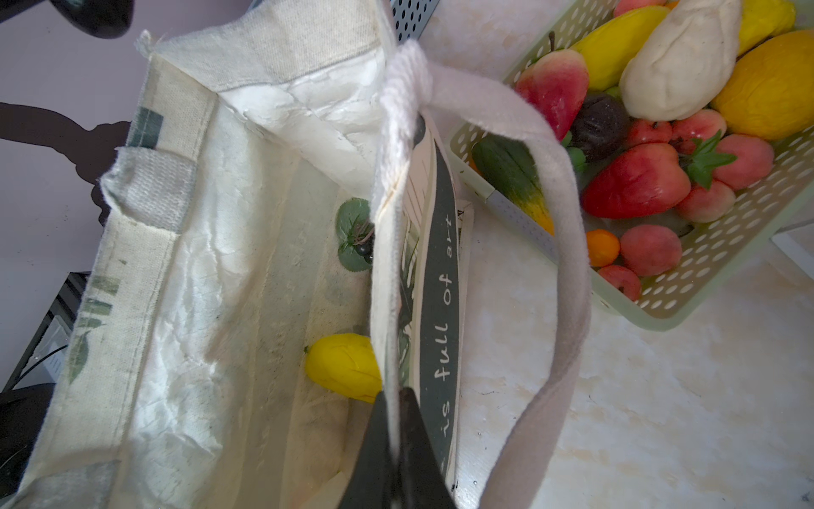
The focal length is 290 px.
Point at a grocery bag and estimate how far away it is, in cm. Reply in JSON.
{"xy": [275, 128], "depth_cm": 18.0}
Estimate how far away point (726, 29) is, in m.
0.200
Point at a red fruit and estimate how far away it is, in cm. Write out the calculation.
Location: (642, 183)
Endpoints: (619, 156), (646, 215)
Span in pixels = √((646 - 619)² + (215 - 156)²) = 65 px
Real span ≈ 5.2 cm
Distance = focal length · real span / span in pixels = 290 · 5.2 / 65 = 23.2 cm
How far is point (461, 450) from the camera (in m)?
0.276
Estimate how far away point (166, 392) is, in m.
0.152
